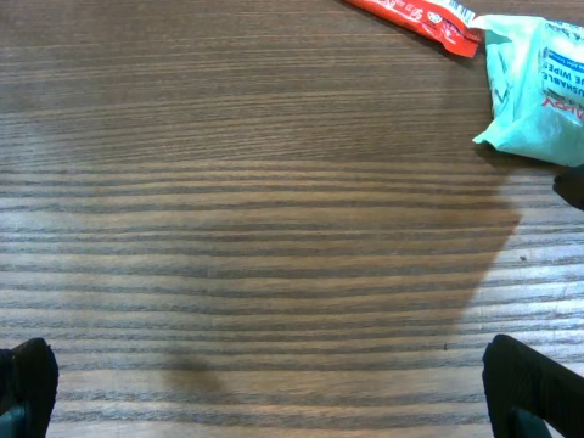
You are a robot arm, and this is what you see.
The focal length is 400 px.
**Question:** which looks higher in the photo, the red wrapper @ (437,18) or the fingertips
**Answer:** In the photo, the red wrapper @ (437,18) appears higher than the fingertips.

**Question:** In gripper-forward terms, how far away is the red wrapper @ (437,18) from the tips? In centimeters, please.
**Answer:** Around 16.0 cm to go.

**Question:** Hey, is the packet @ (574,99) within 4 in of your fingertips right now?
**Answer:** No.

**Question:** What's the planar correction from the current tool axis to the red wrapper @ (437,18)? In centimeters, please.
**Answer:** Shift 8.3 cm to the right and 7.6 cm up.

